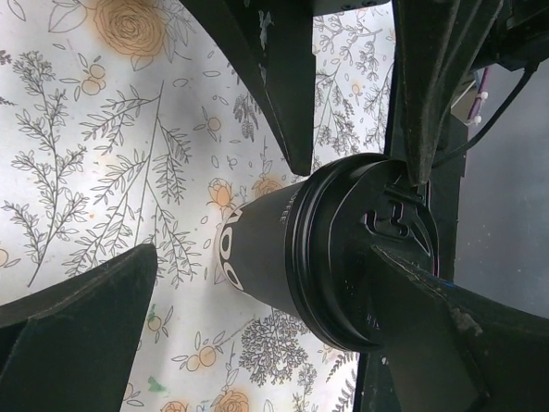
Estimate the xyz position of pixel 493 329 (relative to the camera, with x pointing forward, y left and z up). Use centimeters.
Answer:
(6.9, -4.1, -2.3)

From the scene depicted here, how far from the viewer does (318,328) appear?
0.14 m

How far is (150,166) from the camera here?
0.22 meters

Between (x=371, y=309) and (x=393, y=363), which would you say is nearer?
(x=393, y=363)

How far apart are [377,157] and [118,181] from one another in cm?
14.2

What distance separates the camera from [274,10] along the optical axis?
14.9cm

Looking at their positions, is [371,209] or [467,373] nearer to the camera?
[467,373]

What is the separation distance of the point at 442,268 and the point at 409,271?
303 mm

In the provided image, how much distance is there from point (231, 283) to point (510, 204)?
42.7 centimetres

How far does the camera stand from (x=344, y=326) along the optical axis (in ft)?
0.47

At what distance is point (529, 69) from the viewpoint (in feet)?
1.09

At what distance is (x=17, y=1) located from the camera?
0.18m

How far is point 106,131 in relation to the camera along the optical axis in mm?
204

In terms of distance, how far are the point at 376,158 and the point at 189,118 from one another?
0.13 meters

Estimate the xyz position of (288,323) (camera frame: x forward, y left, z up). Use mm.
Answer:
(265, -10, -86)

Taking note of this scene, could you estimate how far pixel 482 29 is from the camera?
14.3 cm

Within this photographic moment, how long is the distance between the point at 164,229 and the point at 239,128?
0.09m

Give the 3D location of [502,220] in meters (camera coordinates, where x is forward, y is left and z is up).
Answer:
(0.471, -0.293, -0.019)

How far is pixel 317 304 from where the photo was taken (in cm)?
14.2

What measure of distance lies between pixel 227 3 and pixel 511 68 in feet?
1.09

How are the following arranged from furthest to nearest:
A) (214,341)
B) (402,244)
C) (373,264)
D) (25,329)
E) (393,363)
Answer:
(214,341)
(402,244)
(373,264)
(393,363)
(25,329)

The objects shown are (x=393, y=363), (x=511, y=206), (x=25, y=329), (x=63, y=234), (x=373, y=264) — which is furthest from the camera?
(x=511, y=206)

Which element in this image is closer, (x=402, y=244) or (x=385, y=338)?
(x=385, y=338)
